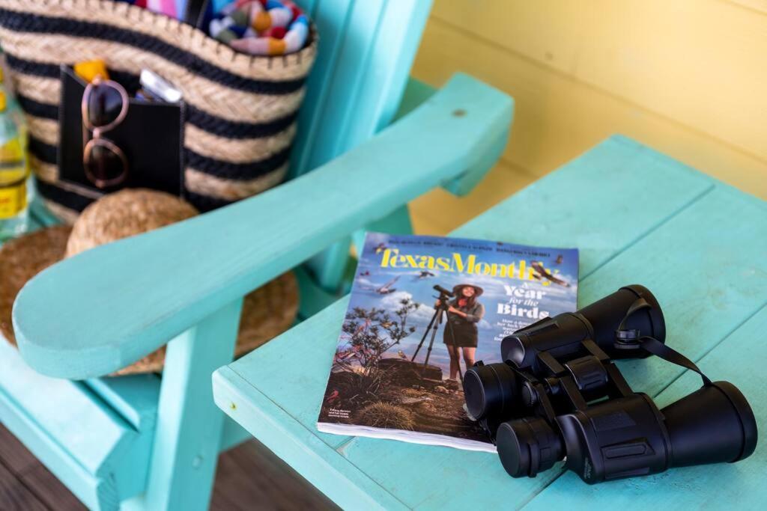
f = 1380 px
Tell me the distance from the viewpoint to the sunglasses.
around 1.48m

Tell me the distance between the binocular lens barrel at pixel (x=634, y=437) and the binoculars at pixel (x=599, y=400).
around 0.09m

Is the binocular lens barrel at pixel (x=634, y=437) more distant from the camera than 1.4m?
nope

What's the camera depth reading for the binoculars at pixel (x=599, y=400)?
around 1.07m

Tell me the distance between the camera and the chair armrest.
around 1.23m

